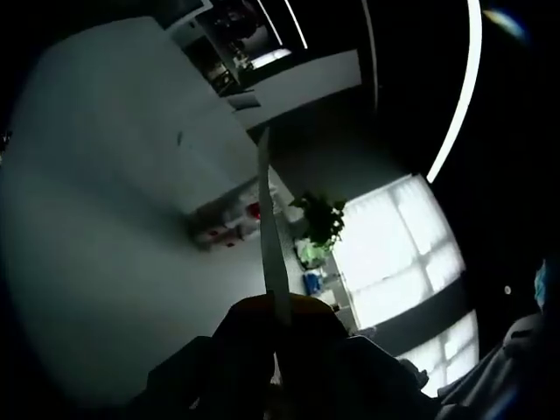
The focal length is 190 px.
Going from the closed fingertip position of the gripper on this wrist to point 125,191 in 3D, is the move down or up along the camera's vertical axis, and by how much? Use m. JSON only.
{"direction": "up", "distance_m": 0.077}

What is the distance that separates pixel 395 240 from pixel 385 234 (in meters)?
0.173

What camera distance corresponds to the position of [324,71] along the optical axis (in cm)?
214.0

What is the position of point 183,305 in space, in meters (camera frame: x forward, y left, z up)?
(0.221, 0.150, -0.144)

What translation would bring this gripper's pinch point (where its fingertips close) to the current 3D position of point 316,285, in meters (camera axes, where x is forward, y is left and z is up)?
(0.770, -0.172, -0.343)

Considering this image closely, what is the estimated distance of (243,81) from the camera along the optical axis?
7.419 ft

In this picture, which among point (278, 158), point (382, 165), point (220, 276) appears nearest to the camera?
point (220, 276)

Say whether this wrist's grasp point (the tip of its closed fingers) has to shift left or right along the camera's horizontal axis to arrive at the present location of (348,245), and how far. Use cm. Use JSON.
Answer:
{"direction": "right", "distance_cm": 88.9}

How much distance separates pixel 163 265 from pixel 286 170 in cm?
289.9

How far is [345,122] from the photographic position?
9.849ft

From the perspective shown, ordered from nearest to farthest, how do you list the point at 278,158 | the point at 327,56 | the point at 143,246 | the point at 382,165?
the point at 143,246 → the point at 327,56 → the point at 382,165 → the point at 278,158

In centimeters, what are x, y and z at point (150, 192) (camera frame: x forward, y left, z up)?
(24.8, 21.8, 2.7)

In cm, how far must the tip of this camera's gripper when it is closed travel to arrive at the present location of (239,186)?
19.4

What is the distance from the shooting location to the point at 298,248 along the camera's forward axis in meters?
1.043

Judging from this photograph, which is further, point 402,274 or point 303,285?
point 402,274

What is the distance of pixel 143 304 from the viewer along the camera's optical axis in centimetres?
16.0

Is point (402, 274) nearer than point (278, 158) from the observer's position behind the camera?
Yes

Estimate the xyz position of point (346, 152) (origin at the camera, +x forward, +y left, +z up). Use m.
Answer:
(2.803, -1.014, 0.922)

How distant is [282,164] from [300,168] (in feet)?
1.117

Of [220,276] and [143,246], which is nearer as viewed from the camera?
[143,246]

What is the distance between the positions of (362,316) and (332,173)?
211.3 cm

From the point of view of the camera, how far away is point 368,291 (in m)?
2.070

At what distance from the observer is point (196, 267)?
29.0 cm

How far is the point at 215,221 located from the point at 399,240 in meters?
2.550

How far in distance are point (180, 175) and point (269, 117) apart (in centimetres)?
275.0

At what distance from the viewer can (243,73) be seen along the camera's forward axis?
2439mm

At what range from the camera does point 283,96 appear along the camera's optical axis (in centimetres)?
243.2
